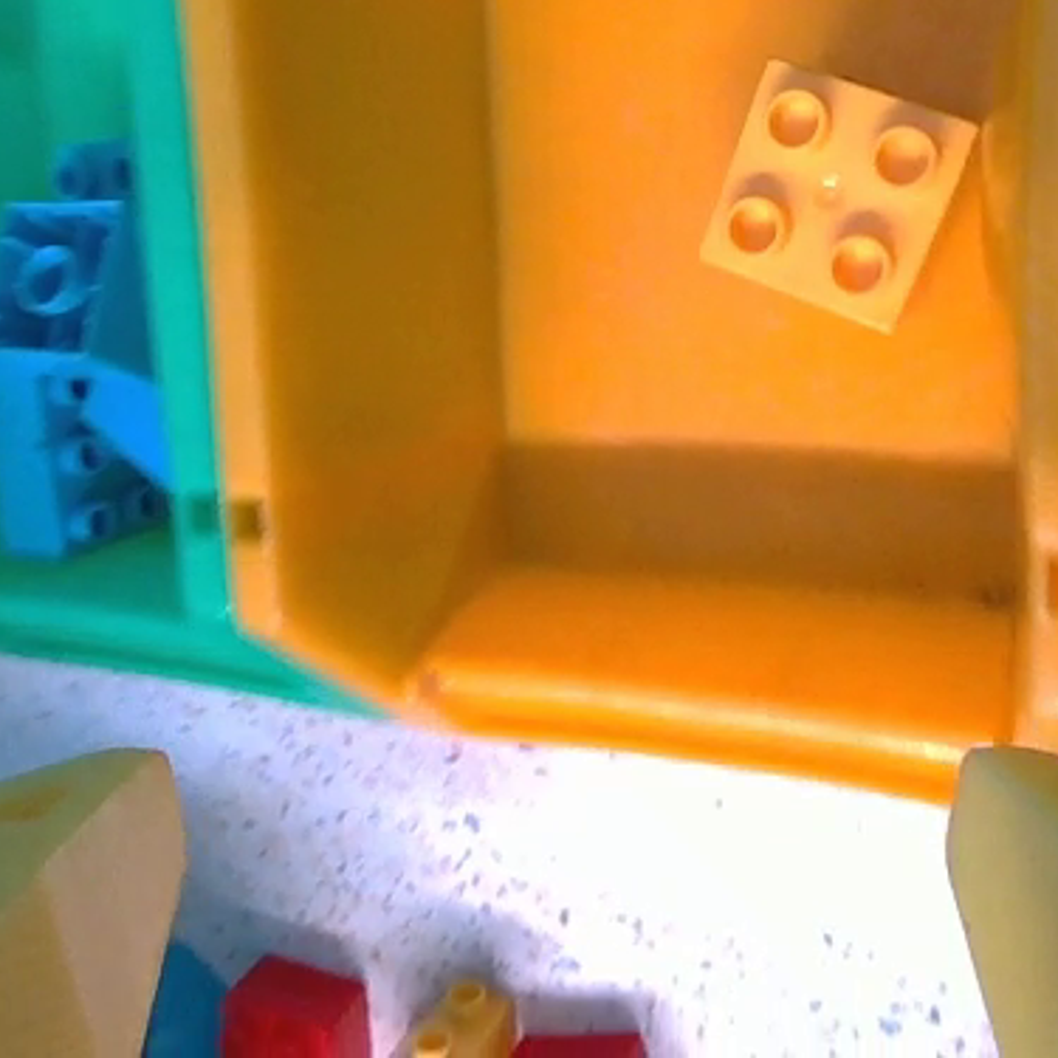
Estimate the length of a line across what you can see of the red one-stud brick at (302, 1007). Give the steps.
Real size ≈ 3.6 cm
Opposite edges: (224, 1007), (368, 1007)
Apparent size = 368 − 224 = 144 px
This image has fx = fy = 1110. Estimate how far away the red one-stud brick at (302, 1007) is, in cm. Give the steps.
Distance from the camera = focal length × real size / apparent size = 1110 × 3.6 / 144 = 27.8 cm
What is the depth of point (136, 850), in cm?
8.5
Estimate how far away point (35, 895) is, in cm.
6.9
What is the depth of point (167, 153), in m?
0.160
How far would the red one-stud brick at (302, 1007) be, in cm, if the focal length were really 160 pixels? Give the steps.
Distance from the camera = focal length × real size / apparent size = 160 × 3.6 / 144 = 4.0 cm
